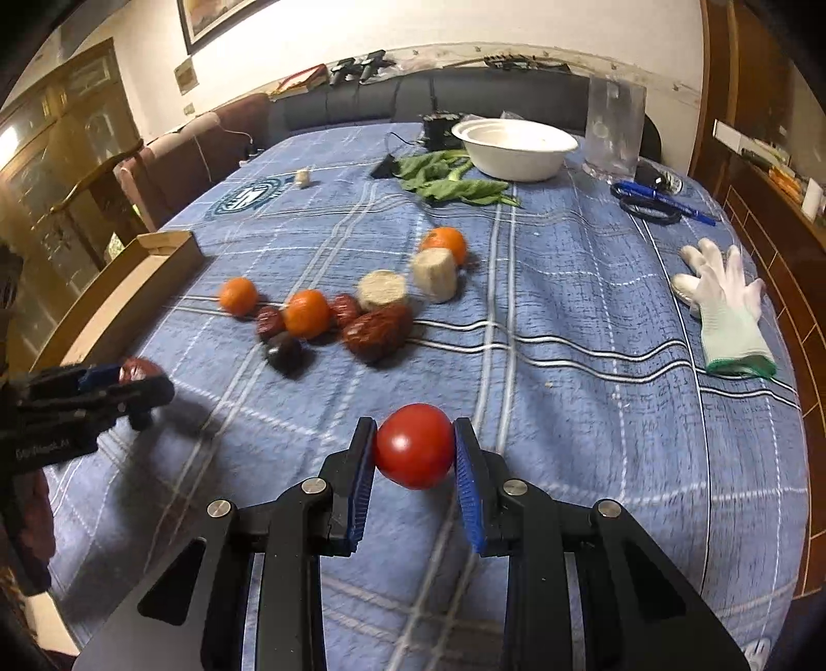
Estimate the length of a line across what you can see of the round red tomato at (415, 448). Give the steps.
Actual size ≈ 3.0 cm
Edge pixels: (415, 403), (415, 489)
Size in the image = 489 − 403 = 86 px
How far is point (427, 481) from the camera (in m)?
0.10
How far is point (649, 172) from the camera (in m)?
0.28
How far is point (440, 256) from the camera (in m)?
0.19
